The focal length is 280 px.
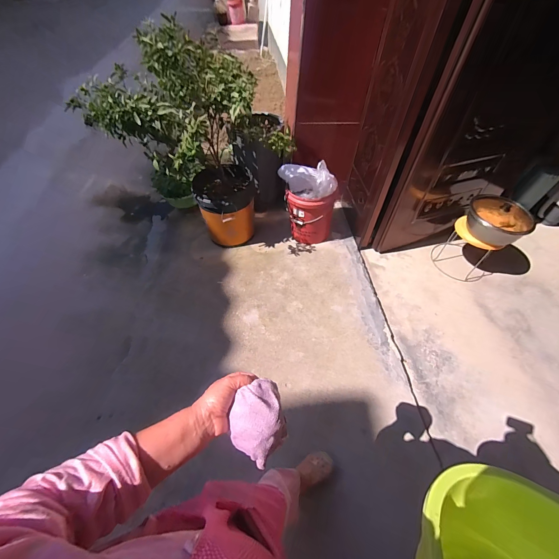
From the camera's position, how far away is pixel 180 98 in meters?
1.401

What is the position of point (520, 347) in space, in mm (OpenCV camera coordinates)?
(1331, 378, 1570)

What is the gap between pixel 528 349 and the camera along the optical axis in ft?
5.043

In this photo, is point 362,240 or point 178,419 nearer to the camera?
point 178,419

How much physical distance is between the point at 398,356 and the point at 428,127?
1102mm

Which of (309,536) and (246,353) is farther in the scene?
(246,353)

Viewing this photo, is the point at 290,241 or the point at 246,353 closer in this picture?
the point at 246,353

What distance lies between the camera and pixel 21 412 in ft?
4.247

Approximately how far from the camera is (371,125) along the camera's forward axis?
1574mm

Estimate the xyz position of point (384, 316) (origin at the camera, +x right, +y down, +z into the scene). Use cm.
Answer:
(59.1, 20.8, 159.2)

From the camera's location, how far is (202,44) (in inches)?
55.17

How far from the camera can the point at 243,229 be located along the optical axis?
6.029ft

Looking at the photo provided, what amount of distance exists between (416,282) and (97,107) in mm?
1899

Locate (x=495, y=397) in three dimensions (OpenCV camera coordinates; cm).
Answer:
(104.8, 57.2, 137.6)

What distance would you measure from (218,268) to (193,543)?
1.620 m

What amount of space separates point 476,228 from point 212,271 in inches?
63.82

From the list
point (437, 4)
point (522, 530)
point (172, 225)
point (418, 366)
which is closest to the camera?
point (522, 530)

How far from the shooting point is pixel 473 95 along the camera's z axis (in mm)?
1230

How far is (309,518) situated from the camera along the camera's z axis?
1.112m

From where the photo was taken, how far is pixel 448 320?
1640 millimetres

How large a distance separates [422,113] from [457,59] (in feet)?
0.689

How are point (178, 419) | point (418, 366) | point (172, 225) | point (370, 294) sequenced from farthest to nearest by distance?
1. point (172, 225)
2. point (370, 294)
3. point (418, 366)
4. point (178, 419)

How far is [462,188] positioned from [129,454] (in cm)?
227.4
